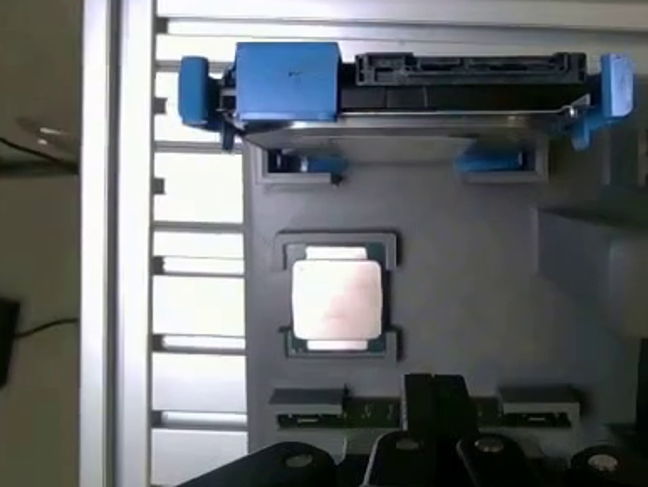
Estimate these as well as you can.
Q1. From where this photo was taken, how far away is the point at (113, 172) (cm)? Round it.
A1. 34

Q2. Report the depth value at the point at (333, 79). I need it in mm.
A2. 167

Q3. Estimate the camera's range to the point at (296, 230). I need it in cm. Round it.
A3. 32

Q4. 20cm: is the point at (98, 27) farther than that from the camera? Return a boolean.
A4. True

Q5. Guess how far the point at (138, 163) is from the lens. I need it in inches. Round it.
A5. 13

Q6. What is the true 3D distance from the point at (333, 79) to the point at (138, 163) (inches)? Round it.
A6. 8

